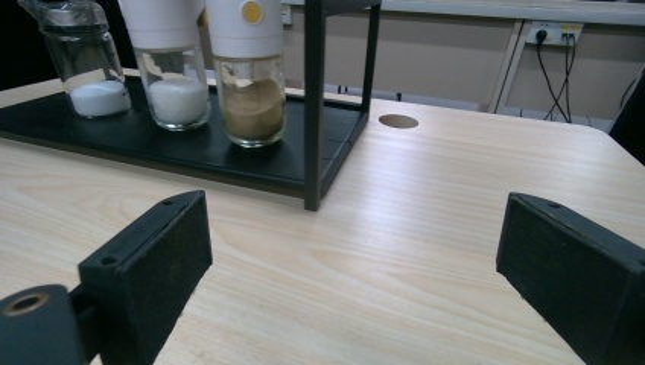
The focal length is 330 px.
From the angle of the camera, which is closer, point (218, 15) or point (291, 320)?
point (291, 320)

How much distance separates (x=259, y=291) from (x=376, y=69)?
5.103 ft

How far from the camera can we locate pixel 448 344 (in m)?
0.159

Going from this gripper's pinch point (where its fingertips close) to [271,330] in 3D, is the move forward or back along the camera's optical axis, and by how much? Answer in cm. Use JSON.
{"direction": "forward", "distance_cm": 5.0}

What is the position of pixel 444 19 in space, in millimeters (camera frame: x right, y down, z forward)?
(519, -691, 1388)

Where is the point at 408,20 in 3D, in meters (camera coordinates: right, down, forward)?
(0.377, -0.708, 1.437)

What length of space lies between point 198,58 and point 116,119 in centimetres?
13.0

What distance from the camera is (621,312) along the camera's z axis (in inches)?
2.44

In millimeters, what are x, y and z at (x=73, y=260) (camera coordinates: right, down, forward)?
(-149, 47, 197)

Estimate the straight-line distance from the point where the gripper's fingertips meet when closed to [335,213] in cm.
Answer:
13.5

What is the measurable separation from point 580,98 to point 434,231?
1528 mm

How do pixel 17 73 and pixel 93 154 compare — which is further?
pixel 17 73

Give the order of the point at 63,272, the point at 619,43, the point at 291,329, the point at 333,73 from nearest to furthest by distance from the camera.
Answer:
the point at 291,329 < the point at 63,272 < the point at 619,43 < the point at 333,73

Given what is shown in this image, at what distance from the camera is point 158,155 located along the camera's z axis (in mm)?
282

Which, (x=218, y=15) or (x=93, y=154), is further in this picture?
(x=93, y=154)

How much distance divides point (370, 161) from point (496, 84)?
139.1 centimetres

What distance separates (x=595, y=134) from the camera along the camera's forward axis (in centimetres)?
40.2

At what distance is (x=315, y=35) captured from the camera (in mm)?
183

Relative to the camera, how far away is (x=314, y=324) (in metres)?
0.166

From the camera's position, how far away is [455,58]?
1.450 m

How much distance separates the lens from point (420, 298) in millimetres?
182

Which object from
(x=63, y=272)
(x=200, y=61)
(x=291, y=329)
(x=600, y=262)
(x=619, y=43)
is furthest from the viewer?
(x=619, y=43)

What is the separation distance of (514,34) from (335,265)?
1.507m

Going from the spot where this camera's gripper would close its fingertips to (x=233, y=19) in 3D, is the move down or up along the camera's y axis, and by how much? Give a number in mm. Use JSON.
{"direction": "up", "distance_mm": 129}

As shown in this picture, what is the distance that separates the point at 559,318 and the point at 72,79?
0.433m

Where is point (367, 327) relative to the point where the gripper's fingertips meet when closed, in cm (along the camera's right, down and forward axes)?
(1.4, 6.6, 5.3)

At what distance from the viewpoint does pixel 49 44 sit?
327mm
